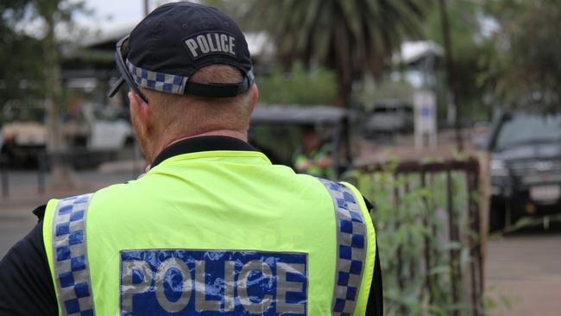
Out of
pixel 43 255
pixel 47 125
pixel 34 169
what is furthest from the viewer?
pixel 34 169

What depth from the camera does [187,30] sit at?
1.83m

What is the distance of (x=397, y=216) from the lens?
4969 mm

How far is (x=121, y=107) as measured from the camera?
2723 cm

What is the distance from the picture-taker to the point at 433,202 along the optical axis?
16.7ft

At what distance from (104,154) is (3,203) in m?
7.43

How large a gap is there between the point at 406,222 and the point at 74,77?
59.1ft

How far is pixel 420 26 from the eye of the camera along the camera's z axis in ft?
84.6

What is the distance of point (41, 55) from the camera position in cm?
1645

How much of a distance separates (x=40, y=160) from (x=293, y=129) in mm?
8248

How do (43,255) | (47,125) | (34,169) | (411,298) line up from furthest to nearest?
(34,169) > (47,125) > (411,298) > (43,255)

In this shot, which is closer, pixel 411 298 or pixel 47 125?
pixel 411 298

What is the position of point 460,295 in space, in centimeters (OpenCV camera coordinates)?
(102, 78, 520)

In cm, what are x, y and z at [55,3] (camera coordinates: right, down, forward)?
(-378, -259, 1536)

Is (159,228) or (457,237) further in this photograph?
(457,237)

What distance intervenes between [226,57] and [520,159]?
10.2 meters

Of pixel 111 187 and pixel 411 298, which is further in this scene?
pixel 411 298

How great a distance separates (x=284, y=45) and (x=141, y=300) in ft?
75.7

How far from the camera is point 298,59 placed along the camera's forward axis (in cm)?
2511

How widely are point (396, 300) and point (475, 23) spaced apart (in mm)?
11072

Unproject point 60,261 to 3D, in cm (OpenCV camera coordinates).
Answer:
(-41, 19, 169)

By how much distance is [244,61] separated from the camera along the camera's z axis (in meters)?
1.89

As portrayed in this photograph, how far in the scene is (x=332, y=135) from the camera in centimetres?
1159
